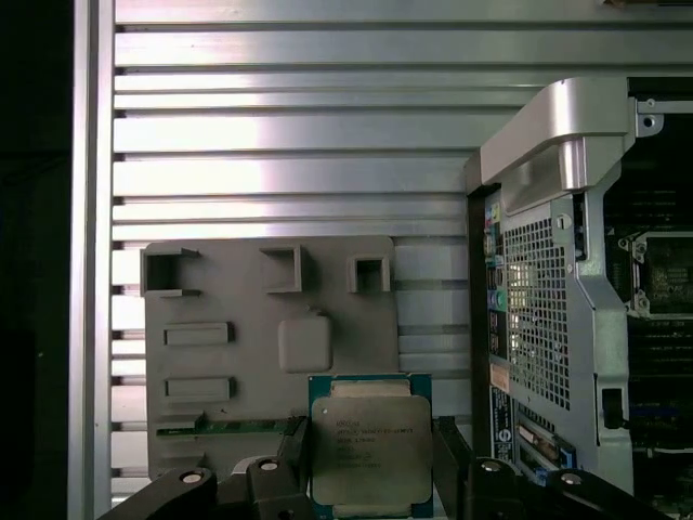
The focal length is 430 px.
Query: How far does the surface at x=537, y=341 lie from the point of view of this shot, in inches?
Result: Approximately 11.0 inches
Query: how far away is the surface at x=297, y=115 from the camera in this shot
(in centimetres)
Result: Approximately 38.7 centimetres
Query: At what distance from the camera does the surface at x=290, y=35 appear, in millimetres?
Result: Approximately 390 millimetres
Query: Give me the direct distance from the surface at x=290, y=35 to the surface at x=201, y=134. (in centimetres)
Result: Approximately 12.2 centimetres
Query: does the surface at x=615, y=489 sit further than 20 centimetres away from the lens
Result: No
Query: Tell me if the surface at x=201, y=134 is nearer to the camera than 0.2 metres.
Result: No
